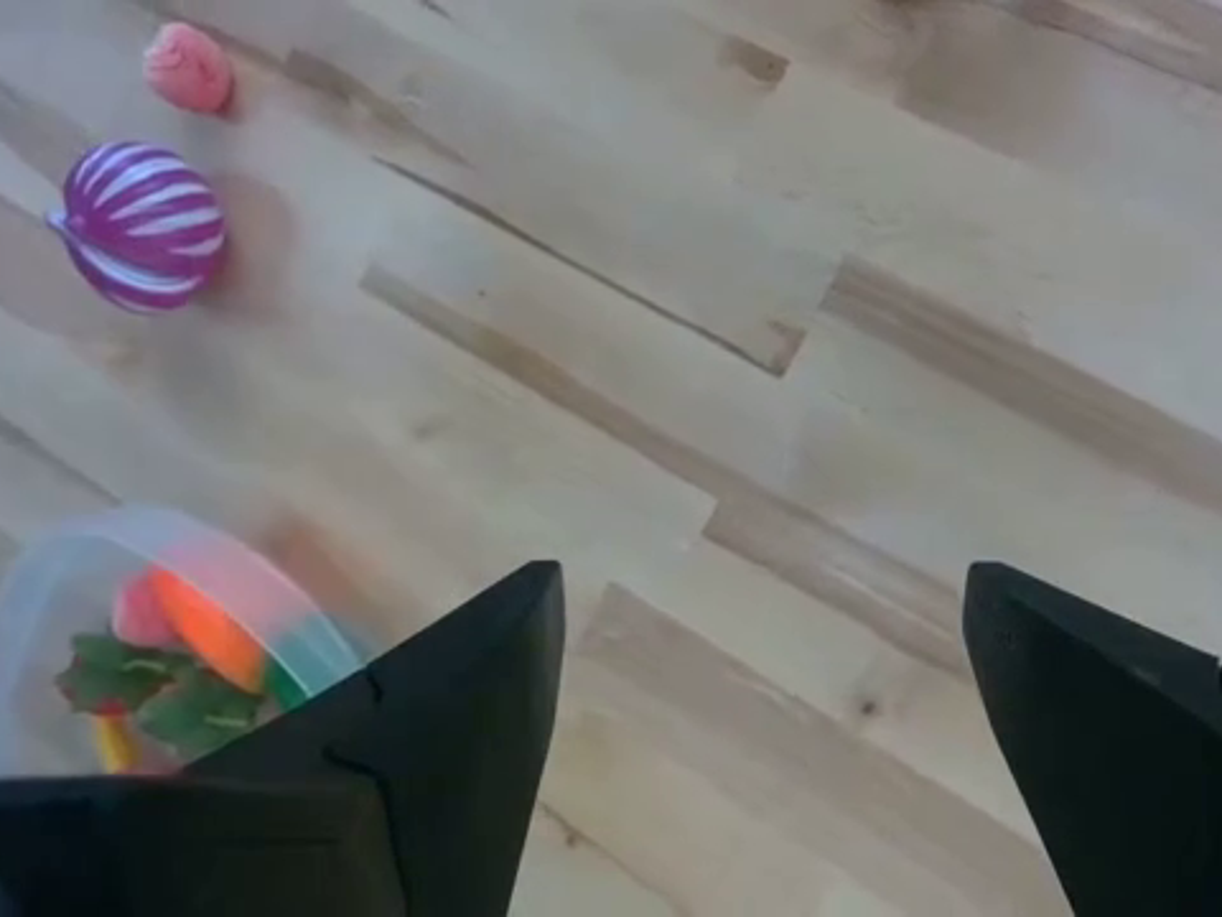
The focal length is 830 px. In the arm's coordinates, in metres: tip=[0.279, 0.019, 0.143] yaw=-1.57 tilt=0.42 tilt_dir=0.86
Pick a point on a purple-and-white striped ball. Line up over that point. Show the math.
Purple-and-white striped ball: pixel (138, 225)
Going straight down, the gripper lands at: (906, 473)
Gap right in the image ≈ -0.248 m
Gap up in the image ≈ 0.079 m
Image right, in the arm's axes = (cos(yaw), sin(yaw)) = (cos(-1.57), sin(-1.57)) = (0.001, -1.000)
Image up, in the arm's axes = (-sin(yaw), cos(yaw)) = (1.000, 0.001)
Move = gap right * image right + gap up * image up = -0.248 * (0.001, -1.000) + 0.079 * (1.000, 0.001) = (0.079, 0.248) m
New position = tip + move = (0.279, 0.019) + (0.079, 0.248) = (0.358, 0.267) m
Length of the move = sqrt(0.079^2 + 0.248^2) = 0.260 m
Lined up before the move (within 0.02 m)? 0.260 >= 0.02, so no
